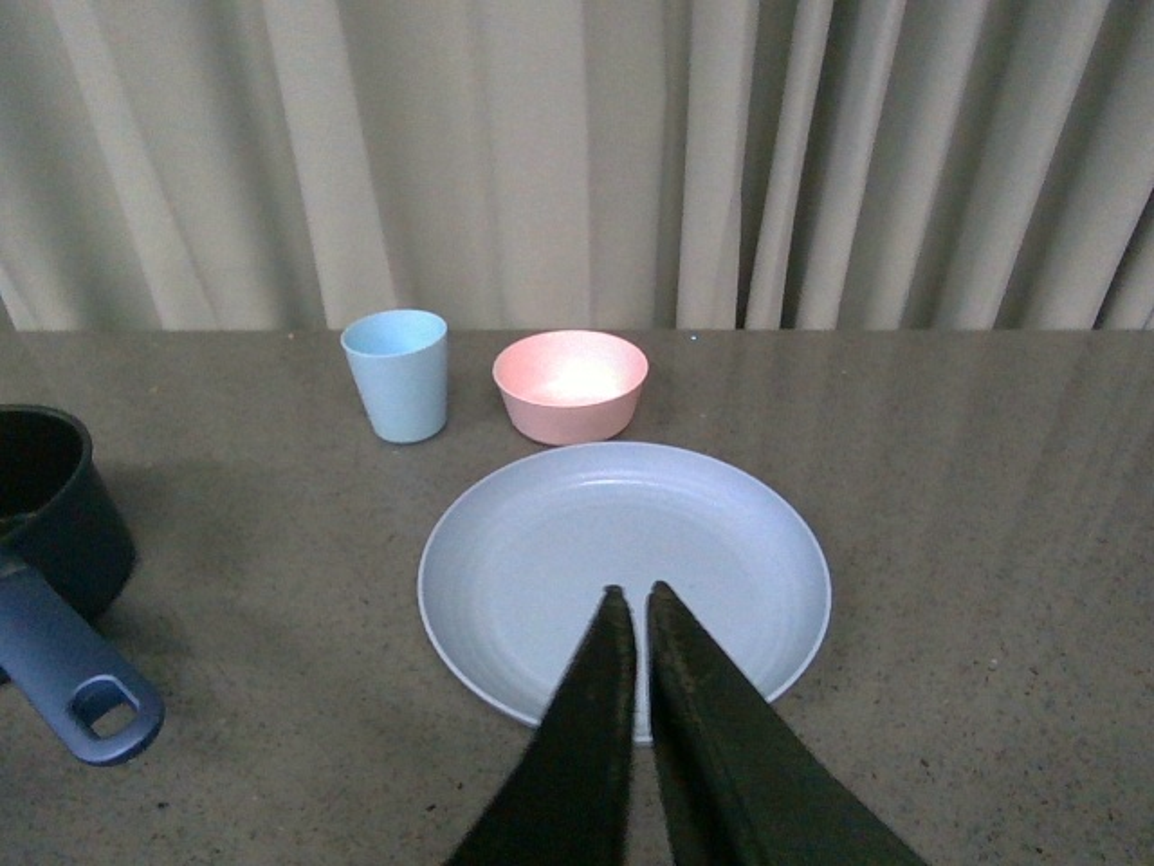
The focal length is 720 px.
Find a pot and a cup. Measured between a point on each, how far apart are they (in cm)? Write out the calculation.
Pot: at (65, 542), depth ≈ 37.7 cm
Cup: at (415, 405), depth ≈ 52.8 cm
Offset in the image plane ≈ 17.2 cm
Depth offset = 52.8 - 37.7 = 15.1 cm
Straight-line distance = √(offset in the image plane² + depth offset²) = √(17.2² + 15.1²) = 22.9 cm
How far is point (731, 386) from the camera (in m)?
0.622
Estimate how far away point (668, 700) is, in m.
0.084
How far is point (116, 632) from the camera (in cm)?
40.1
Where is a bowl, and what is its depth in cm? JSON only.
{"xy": [570, 383], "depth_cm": 60.1}
